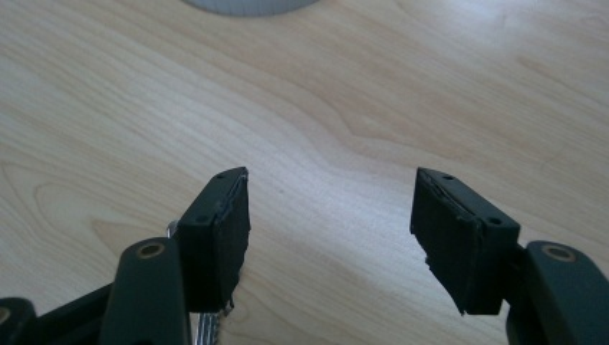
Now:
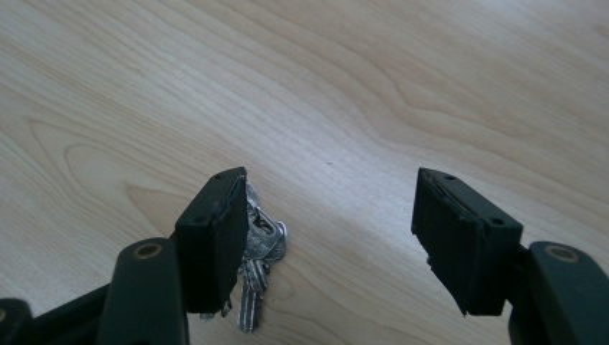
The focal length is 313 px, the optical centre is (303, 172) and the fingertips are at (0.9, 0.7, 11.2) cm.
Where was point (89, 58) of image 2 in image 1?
[61, 103]
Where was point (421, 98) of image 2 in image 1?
[365, 127]
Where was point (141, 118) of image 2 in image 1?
[107, 157]
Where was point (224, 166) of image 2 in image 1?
[185, 197]
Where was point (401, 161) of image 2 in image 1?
[348, 186]
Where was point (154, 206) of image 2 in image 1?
[118, 239]
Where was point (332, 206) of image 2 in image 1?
[284, 231]
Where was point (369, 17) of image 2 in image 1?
[317, 57]
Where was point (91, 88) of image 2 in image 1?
[61, 131]
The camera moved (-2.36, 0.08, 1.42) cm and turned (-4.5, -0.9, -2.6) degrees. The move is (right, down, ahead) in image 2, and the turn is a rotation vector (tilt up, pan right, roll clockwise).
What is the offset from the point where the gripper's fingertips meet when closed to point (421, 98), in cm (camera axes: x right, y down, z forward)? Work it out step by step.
Same point in image 1: (365, 127)
Lens distortion: small
With the camera's turn undone = (365, 127) rotated by (4.5, 0.9, 2.6) degrees = (374, 104)
Parallax in x = 374 − 421 = -47 px
Pixels from centre = 374 − 303 = 71 px
Depth = (focal length × move right − pixels from centre × move ahead) ÷ parallax = (313 × (-2.36) − 71 × 1.42) ÷ (-47) = (-738.68 − 100.82) ÷ (-47) = -839.5 ÷ (-47) = 17.9 cm
Right of the camera = (x − centre x) × depth ÷ focal length = (421 − 303) × 17.9 ÷ 313 = 6.7 cm
Down from the camera = (y − centre y) × depth ÷ focal length = (98 − 172) × 17.9 ÷ 313 = -4.2 cm
Offset = (right, down, depth) − fingertips = (6.7, -4.2, 17.9) − (0.9, 0.7, 11.2) = (5.8, -4.9, 6.7) cm
Would closing now pinch that exact spot? no
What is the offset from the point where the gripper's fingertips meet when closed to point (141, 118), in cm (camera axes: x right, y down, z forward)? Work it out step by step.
Same point in image 1: (107, 157)
Lens distortion: small
With the camera's turn undone = (107, 157) rotated by (4.5, 0.9, 2.6) degrees = (114, 124)
Parallax in x = 114 − 141 = -27 px
Pixels from centre = 114 − 303 = -189 px
Depth = (focal length × move right − pixels from centre × move ahead) ÷ parallax = (313 × (-2.36) − (-189) × 1.42) ÷ (-27) = (-738.68 − (-268.38)) ÷ (-27) = -470.3 ÷ (-27) = 17.4 cm
Right of the camera = (x − centre x) × depth ÷ focal length = (141 − 303) × 17.4 ÷ 313 = -9.0 cm
Down from the camera = (y − centre y) × depth ÷ focal length = (118 − 172) × 17.4 ÷ 313 = -3.0 cm
Offset = (right, down, depth) − fingertips = (-9.0, -3.0, 17.4) − (0.9, 0.7, 11.2) = (-9.9, -3.7, 6.2) cm
Would closing now pinch that exact spot? no
